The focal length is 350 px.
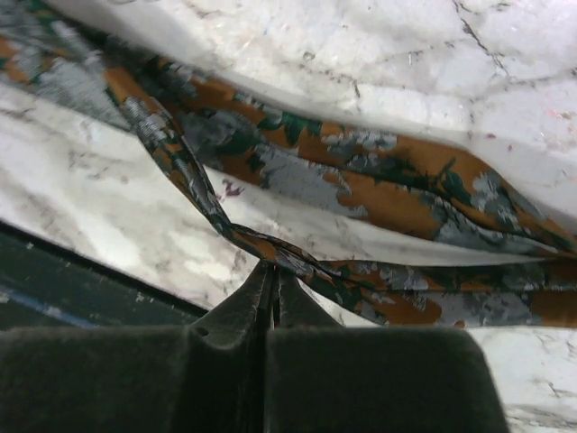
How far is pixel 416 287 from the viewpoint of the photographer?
0.546 feet

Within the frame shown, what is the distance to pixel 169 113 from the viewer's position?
0.464 ft

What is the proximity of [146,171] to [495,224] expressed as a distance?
152 mm

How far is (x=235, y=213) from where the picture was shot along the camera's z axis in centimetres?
17.1

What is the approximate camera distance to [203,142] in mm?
146

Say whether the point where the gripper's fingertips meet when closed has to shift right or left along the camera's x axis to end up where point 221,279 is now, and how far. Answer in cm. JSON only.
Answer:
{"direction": "left", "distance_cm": 3.4}

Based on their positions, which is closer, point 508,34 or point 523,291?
point 508,34

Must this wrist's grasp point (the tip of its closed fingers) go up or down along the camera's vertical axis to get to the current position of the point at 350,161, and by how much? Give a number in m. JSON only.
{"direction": "up", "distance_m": 0.042}

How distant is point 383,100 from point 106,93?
10.3 centimetres

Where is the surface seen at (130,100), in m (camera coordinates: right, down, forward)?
(-0.057, -0.042, 0.123)

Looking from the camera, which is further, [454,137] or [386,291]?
[386,291]

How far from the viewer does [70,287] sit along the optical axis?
0.773ft

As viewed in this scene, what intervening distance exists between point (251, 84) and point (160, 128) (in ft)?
0.122

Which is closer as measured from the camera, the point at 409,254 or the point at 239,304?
the point at 239,304

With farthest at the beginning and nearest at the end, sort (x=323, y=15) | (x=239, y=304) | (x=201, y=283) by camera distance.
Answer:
(x=201, y=283), (x=323, y=15), (x=239, y=304)

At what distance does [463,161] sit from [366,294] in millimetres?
76

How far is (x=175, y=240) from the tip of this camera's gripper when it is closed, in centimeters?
7.0

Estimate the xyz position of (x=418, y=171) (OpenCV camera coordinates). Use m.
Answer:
(0.048, -0.018, 0.134)

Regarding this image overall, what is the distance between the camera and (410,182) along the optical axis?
139mm

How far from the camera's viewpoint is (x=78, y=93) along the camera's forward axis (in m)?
0.141

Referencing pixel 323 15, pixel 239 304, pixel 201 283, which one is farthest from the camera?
pixel 201 283

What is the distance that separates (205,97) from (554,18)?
0.116m

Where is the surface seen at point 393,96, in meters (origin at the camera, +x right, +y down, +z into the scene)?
(0.036, -0.044, 0.125)

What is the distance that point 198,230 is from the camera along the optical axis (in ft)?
0.597

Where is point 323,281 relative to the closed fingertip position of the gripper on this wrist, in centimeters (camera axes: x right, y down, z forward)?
(2.1, 1.0, 1.7)

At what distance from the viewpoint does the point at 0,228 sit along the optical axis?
21.1 cm
